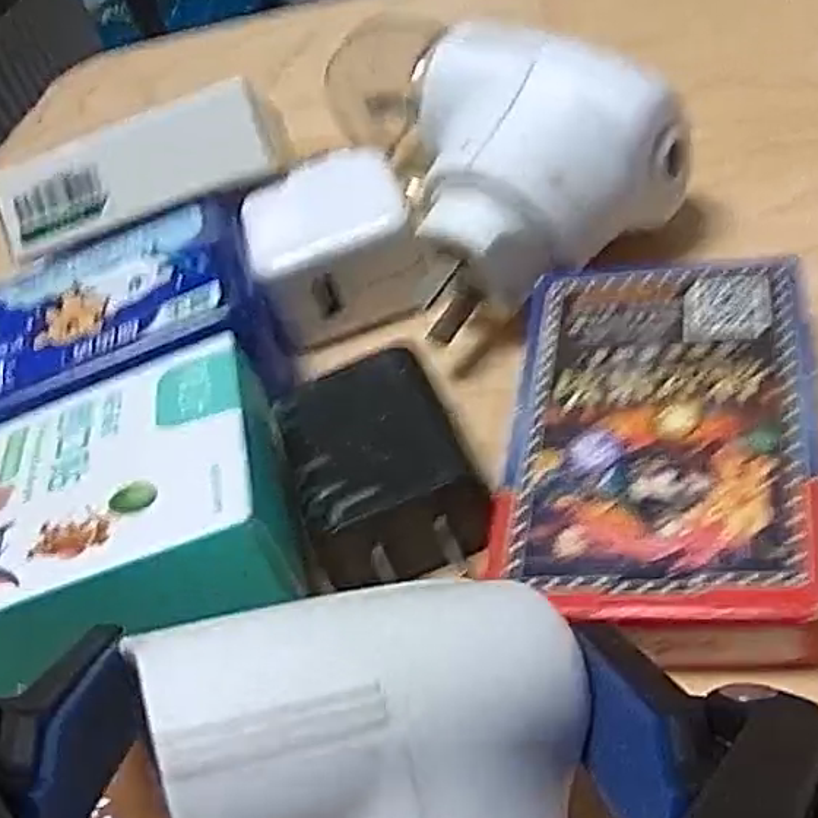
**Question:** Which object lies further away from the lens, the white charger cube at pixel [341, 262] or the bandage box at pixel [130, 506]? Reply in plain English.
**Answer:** As for the white charger cube at pixel [341, 262] and the bandage box at pixel [130, 506], the farther away is the white charger cube.

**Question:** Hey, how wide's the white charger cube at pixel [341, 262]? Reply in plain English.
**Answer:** Measured across, the white charger cube at pixel [341, 262] comes to 3.9 cm.

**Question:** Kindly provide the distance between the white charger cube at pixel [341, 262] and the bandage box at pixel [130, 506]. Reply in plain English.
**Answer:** The 3D distance between the white charger cube at pixel [341, 262] and the bandage box at pixel [130, 506] comes to 9.1 cm.

